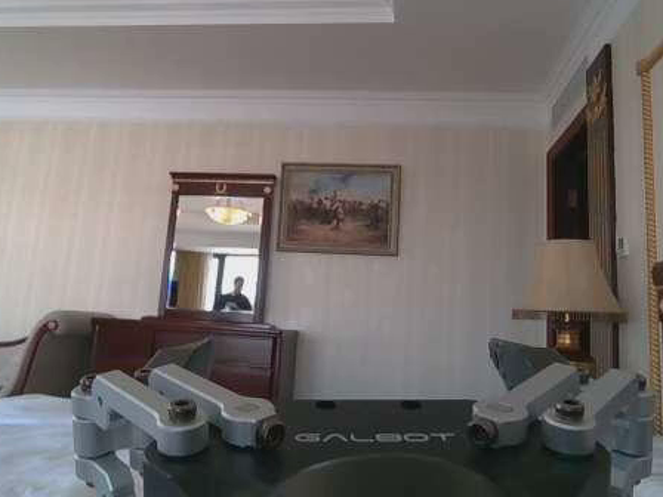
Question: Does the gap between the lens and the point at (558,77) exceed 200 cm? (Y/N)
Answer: Y

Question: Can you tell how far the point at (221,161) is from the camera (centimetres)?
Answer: 394.1

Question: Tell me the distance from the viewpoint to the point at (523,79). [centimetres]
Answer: 349.5

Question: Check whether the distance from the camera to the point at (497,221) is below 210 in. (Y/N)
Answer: Y

